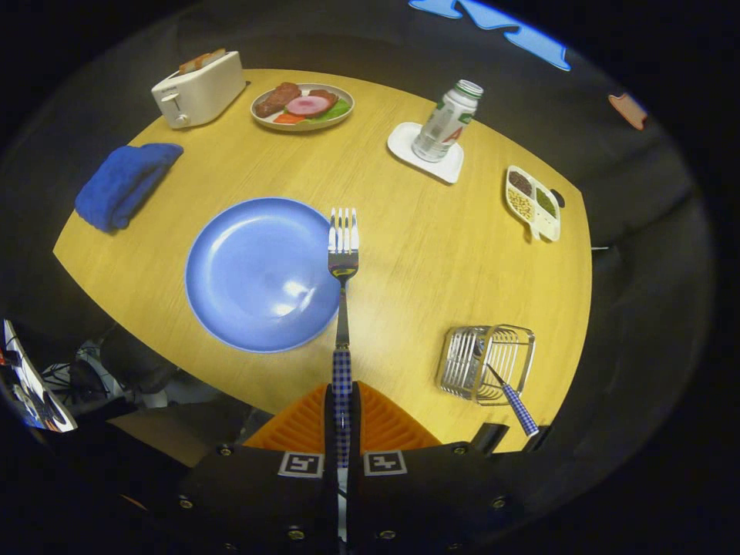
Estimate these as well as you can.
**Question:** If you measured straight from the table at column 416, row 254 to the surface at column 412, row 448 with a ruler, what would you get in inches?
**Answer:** 12.0 inches.

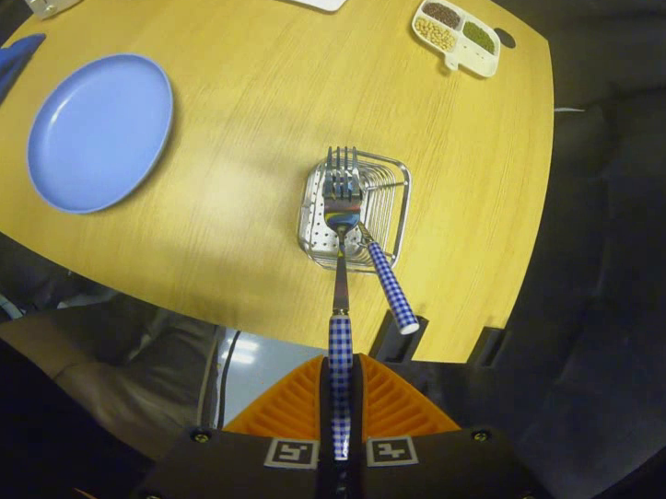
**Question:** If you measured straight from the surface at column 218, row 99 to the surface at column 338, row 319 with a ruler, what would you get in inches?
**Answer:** 11.8 inches.

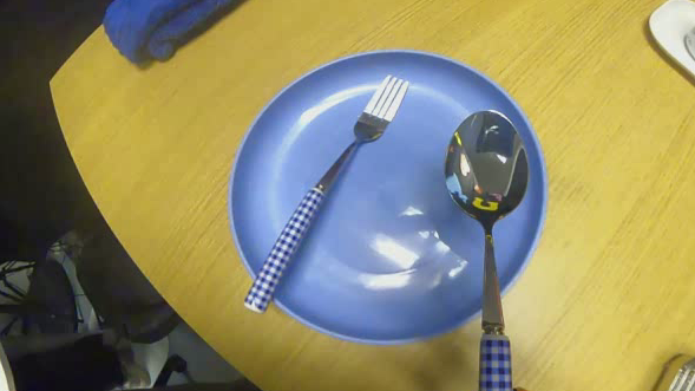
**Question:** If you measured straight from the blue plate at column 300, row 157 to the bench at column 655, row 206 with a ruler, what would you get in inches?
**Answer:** 10.6 inches.

